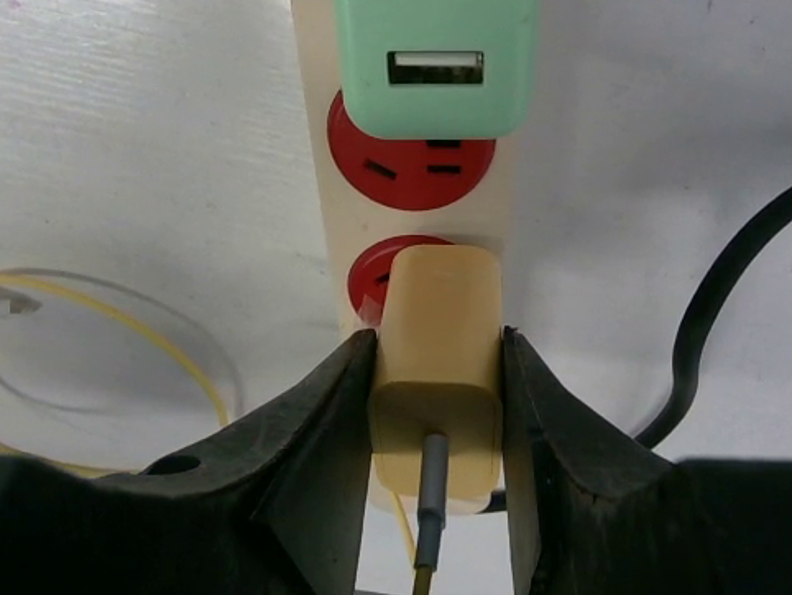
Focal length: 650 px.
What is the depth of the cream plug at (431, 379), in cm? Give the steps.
Real size ≈ 2.4 cm
Opposite edges: (373, 379), (498, 379)
Size in pixels = 498 - 373 = 125 px
Distance = focal length × real size / size in pixels = 650 × 2.4 / 125 = 12.5 cm
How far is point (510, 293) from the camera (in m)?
0.209
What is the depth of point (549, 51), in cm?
15.9
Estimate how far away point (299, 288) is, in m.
0.210
